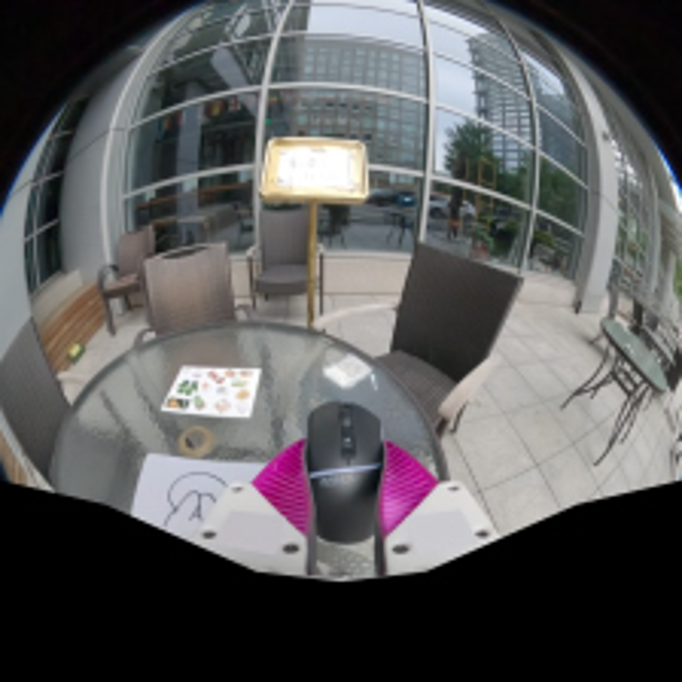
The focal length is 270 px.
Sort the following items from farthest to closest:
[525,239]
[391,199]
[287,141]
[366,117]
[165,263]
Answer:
[525,239]
[391,199]
[366,117]
[165,263]
[287,141]

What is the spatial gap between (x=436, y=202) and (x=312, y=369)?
2.891m

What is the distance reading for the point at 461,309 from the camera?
104.6cm

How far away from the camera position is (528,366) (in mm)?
1960

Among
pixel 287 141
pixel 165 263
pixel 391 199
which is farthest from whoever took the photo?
pixel 391 199

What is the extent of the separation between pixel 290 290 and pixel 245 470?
1.840 m

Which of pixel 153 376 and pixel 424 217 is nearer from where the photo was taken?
pixel 153 376

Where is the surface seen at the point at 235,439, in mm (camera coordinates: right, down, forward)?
(-194, 183, 438)

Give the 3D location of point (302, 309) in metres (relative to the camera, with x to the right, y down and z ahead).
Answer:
(-0.388, -0.313, 2.645)

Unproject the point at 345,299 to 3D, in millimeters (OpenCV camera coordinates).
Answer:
(43, -443, 2910)

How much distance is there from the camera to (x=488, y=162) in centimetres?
235.1

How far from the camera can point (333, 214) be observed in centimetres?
274.5

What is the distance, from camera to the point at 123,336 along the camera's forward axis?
202.3cm

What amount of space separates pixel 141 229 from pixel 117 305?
97.3 cm

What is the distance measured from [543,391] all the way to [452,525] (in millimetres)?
2302

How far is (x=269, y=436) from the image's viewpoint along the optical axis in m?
0.454

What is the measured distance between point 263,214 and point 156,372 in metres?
2.049

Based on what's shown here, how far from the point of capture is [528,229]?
2761 mm

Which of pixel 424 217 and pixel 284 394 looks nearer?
pixel 284 394

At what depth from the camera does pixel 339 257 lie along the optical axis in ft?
9.193

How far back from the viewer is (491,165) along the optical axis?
2372mm

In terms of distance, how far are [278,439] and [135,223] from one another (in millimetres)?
3523

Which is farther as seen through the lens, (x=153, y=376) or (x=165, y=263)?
(x=165, y=263)
